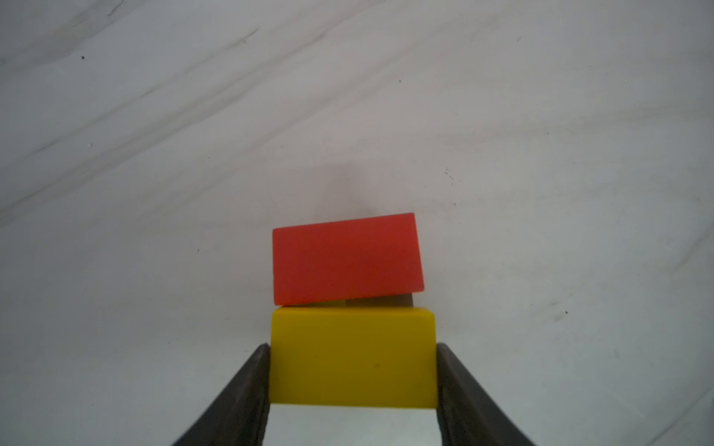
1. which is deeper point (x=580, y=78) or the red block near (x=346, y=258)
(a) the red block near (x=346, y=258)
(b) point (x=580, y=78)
(b)
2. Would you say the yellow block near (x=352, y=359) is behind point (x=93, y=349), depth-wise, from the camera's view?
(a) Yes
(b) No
(b)
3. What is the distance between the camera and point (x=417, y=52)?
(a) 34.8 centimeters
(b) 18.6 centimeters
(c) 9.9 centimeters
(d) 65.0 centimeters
(b)
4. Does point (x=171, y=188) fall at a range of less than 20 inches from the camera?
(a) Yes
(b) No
(a)
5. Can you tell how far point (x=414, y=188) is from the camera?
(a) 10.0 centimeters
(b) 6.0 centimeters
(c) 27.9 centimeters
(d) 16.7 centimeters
(d)
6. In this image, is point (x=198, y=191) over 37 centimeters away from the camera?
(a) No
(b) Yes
(a)
